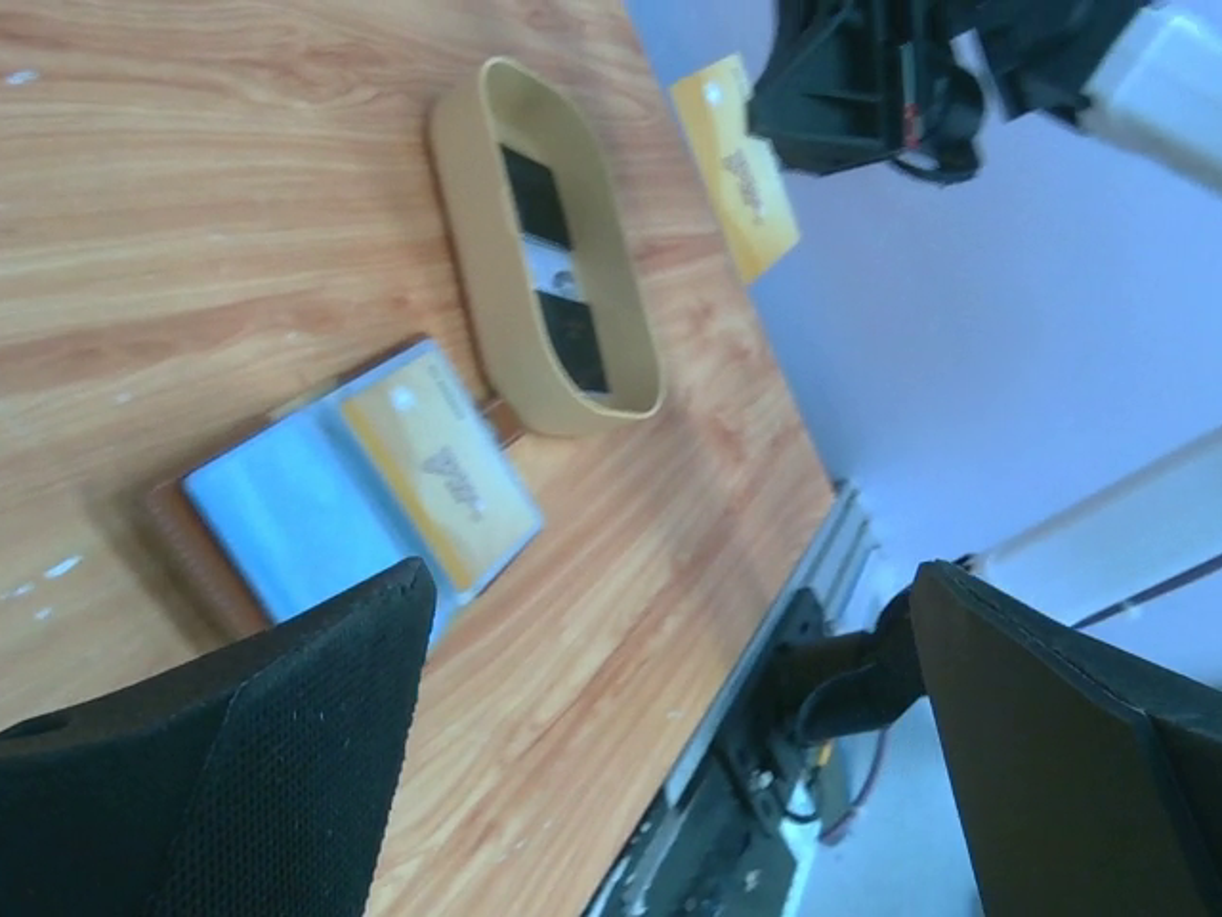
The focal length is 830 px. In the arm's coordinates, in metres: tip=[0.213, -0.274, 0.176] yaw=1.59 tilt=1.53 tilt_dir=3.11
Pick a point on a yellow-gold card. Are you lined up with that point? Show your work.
Yellow-gold card: pixel (737, 163)
Where the gripper would land if it went straight down: (185, 735)
Gap right in the picture ≈ 0.074 m
Gap up in the picture ≈ 0.239 m
Picture right, in the arm's axes = (cos(yaw), sin(yaw)) = (cos(1.59), sin(1.59)) = (-0.019, 1.000)
Picture up, in the arm's axes = (-sin(yaw), cos(yaw)) = (-1.000, -0.019)
Move = gap right × picture right + gap up × picture up = 0.074 × (-0.019, 1.000) + 0.239 × (-1.000, -0.019) = (-0.240, 0.069) m
Target = tip + move = (0.213, -0.274) + (-0.240, 0.069) = (-0.027, -0.205) m
Distance to move = √((-0.240)² + 0.069²) = 0.250 m
Lined up (within 0.02 m)? 0.250 ≥ 0.02, so no
